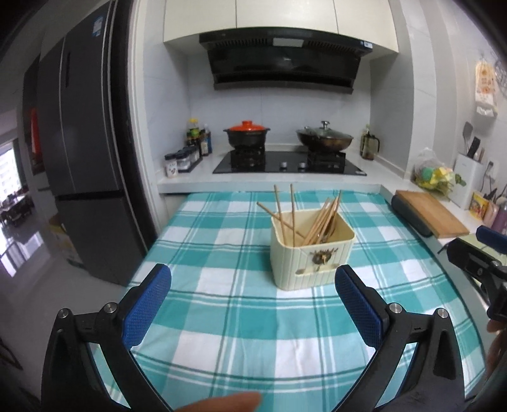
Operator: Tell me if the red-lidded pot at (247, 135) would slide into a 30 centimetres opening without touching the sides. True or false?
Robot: true
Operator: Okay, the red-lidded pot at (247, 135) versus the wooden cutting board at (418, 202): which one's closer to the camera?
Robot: the wooden cutting board
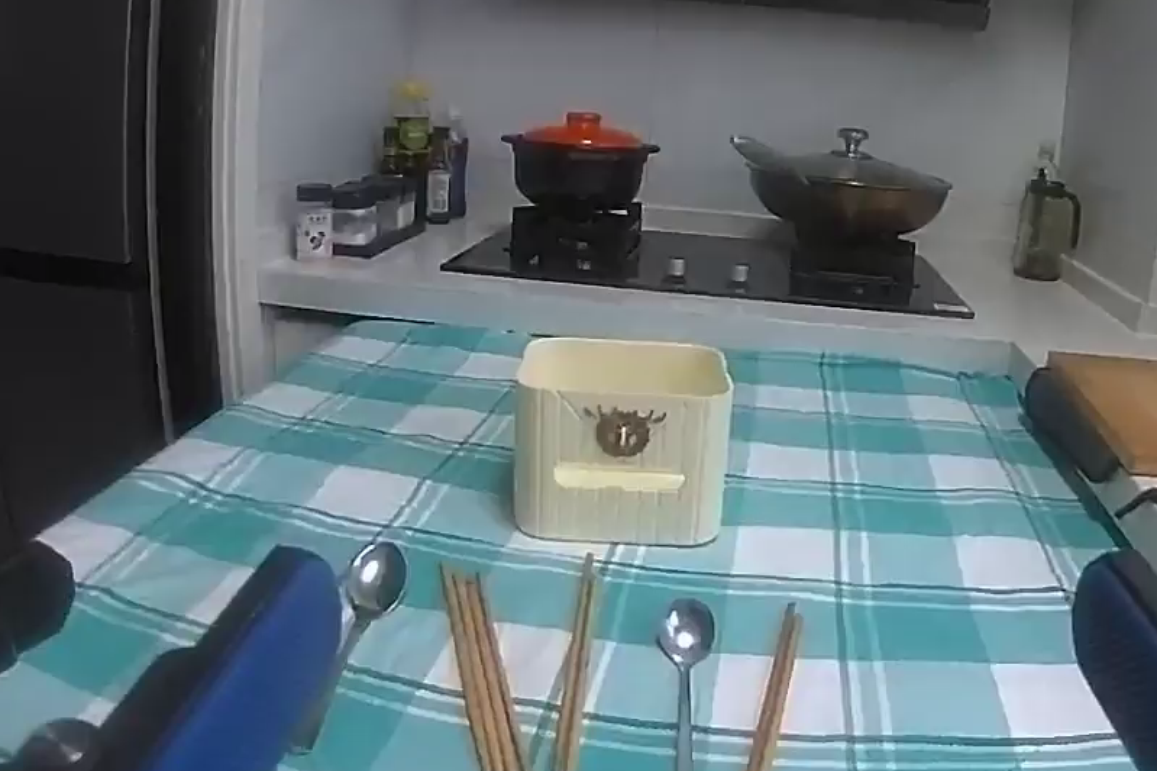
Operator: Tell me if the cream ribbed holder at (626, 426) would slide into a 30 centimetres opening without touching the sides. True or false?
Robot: true
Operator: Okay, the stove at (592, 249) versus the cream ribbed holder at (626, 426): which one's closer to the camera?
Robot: the cream ribbed holder
